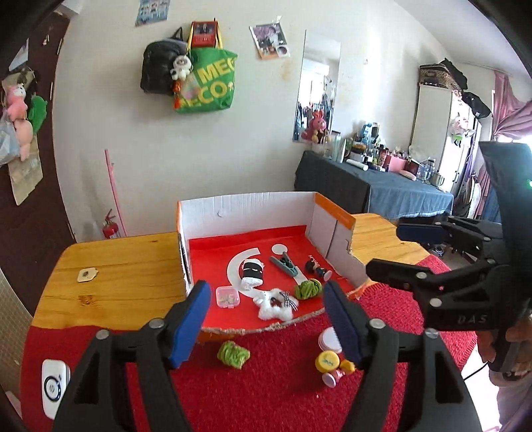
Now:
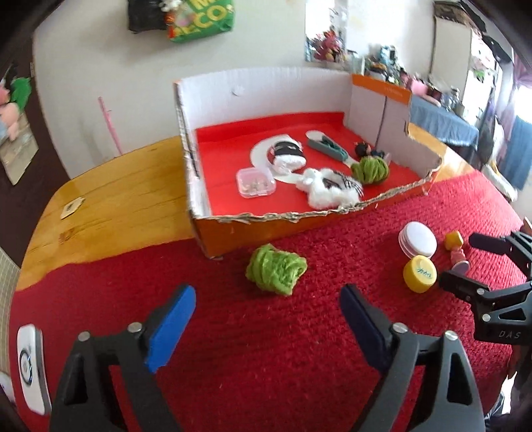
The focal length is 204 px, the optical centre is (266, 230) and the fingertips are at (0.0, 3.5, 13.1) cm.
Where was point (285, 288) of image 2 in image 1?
[237, 365]
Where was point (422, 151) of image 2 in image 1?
[357, 266]
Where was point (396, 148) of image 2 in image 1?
[339, 261]
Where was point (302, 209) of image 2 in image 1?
[252, 322]
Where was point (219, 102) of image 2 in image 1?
[208, 221]
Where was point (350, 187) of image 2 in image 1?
[287, 306]
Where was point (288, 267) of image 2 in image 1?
[238, 355]
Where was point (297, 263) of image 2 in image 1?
[243, 353]
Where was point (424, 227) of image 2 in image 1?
[335, 333]
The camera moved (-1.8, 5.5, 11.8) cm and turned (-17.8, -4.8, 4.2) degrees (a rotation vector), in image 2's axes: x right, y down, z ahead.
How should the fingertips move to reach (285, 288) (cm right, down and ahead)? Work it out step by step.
In image 1: (237, 365)
Lens distortion: too large to triangulate
Estimated depth ~ 11.8 cm
Right of the camera = (x - centre x) * depth / focal length = (285 - 266) * 11.8 / 204 = 1.1 cm
Down from the camera = (y - centre y) * depth / focal length = (288 - 230) * 11.8 / 204 = 3.4 cm
Offset = (right, down, depth) - fingertips = (1.1, 3.4, 11.8) - (0.0, 3.5, 13.1) = (1.1, -0.1, -1.3) cm
Between the fingers? yes
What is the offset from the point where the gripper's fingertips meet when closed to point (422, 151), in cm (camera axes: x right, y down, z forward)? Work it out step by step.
In image 1: (357, 266)
Lens distortion: too large to triangulate
Estimated depth ~ 19.5 cm
Right of the camera ~ 20.4 cm
Down from the camera ~ -10.4 cm
Offset = (right, down, depth) - fingertips = (20.4, -10.4, 19.5) - (0.0, 3.5, 13.1) = (20.4, -13.9, 6.4) cm
Between the fingers? no
